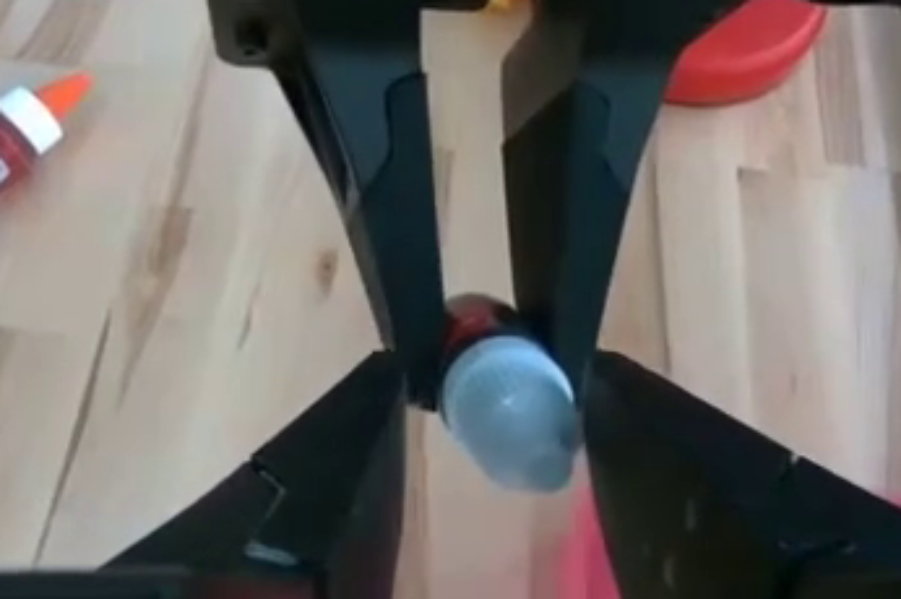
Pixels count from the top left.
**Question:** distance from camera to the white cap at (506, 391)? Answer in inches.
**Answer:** 4.4 in from the camera.

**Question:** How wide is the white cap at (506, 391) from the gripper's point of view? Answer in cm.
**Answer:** About 2.1 cm.

